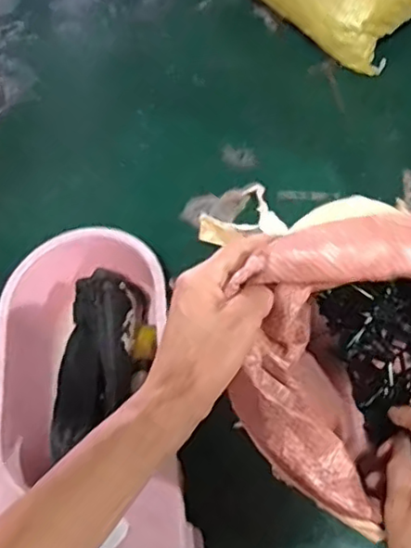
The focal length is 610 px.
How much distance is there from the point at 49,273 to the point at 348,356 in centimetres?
29.1

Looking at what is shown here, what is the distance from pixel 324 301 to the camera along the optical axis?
598 mm

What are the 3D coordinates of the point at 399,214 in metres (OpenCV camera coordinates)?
(0.140, -0.043, 0.423)

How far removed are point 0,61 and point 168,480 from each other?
1.934ft

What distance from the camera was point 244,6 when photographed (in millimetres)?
821

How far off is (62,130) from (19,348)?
0.307 meters

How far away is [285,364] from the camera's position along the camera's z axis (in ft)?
1.361

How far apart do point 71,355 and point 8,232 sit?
7.99 inches

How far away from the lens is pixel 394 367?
1.867 feet

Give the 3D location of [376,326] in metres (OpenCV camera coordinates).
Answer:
(0.170, 0.053, 0.589)

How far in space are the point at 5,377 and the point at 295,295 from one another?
0.271 meters

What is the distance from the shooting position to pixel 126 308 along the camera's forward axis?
0.572 meters

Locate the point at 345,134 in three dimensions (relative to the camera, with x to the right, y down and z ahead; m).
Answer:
(0.168, -0.166, 0.706)

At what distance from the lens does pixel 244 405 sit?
0.400 meters

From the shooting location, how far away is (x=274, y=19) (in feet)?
2.623

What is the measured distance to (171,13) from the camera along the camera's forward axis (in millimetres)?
841

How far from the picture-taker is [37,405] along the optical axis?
583mm
